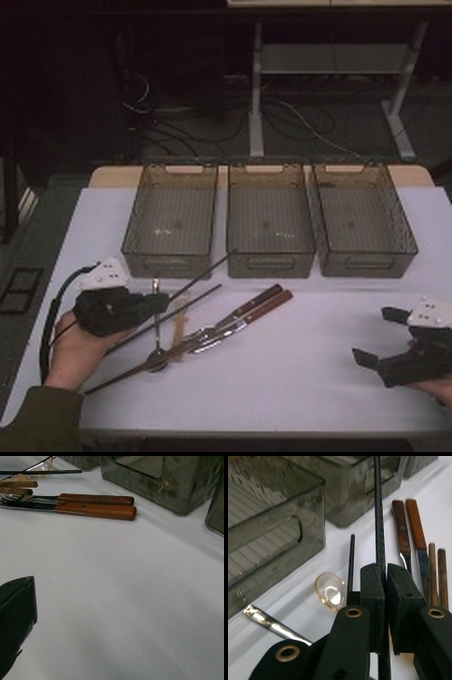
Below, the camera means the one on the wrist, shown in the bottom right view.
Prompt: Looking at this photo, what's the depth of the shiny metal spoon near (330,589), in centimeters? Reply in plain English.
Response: From the viewpoint of this photo, the shiny metal spoon near (330,589) is 19.6 cm away.

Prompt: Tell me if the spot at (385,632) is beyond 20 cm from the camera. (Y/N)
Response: N

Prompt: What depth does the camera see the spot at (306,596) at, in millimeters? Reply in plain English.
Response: The depth of the spot at (306,596) is 191 mm.

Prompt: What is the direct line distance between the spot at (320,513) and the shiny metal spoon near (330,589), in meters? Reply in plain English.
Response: The direct distance between the spot at (320,513) and the shiny metal spoon near (330,589) works out to 0.072 m.

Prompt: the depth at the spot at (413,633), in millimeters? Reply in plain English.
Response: From the lens, the spot at (413,633) is about 76 mm away.

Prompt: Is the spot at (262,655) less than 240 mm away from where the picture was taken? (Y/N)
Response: Y

